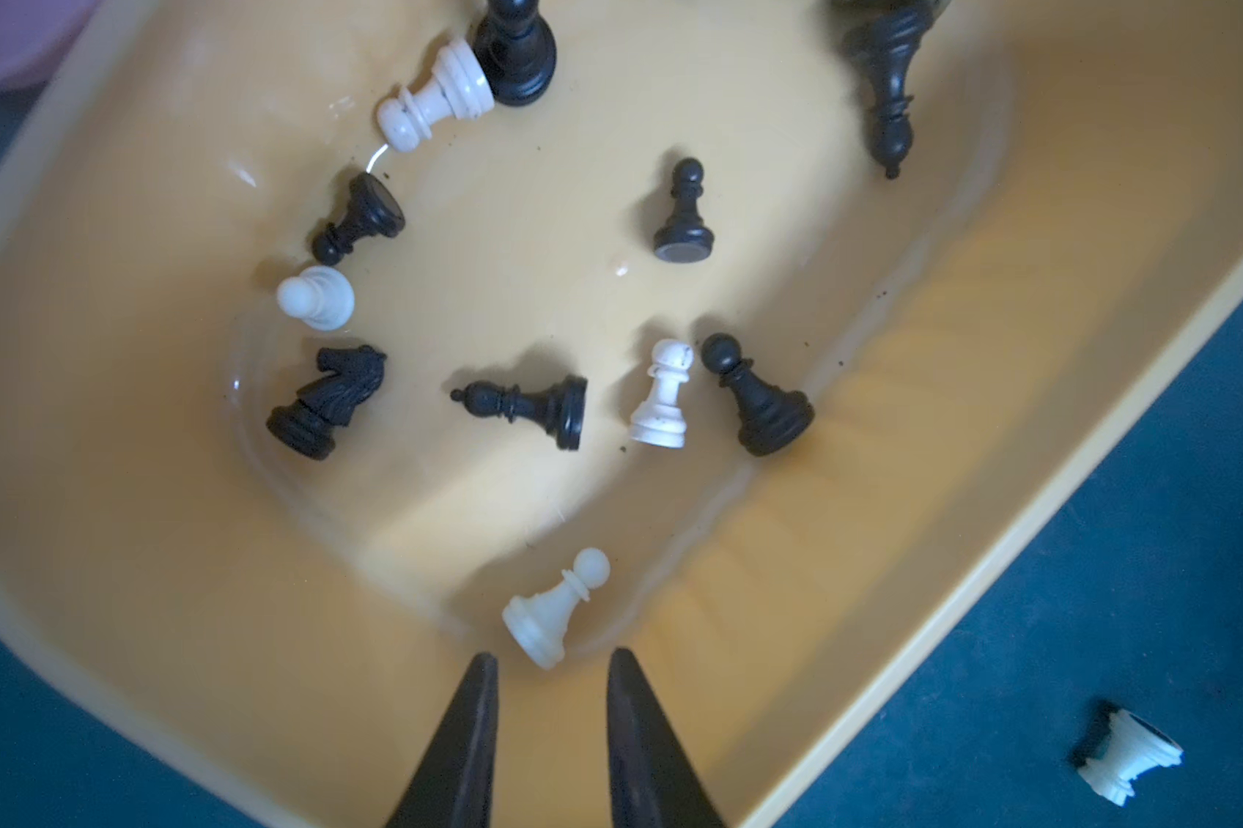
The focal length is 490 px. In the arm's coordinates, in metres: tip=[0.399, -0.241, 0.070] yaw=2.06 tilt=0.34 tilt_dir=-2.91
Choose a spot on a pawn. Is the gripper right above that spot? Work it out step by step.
Pawn: pixel (536, 616)
Going straight down, the gripper lands at: (536, 563)
Error right in the picture ≈ -0.001 m
Error up in the picture ≈ -0.010 m
Picture right, in the arm's axes = (cos(yaw), sin(yaw)) = (cos(2.06), sin(2.06)) = (-0.470, 0.883)
Picture up, in the arm's axes = (-sin(yaw), cos(yaw)) = (-0.883, -0.470)
Move = error right × picture right + error up × picture up = -0.001 × (-0.470, 0.883) + (-0.010) × (-0.883, -0.470) = (0.009, 0.004) m
Goal = tip + move = (0.399, -0.241) + (0.009, 0.004) = (0.408, -0.237) m
Distance to move = √(0.009² + 0.004²) = 0.010 m
Lined up (within 0.02 m)? 0.010 < 0.02, so yes
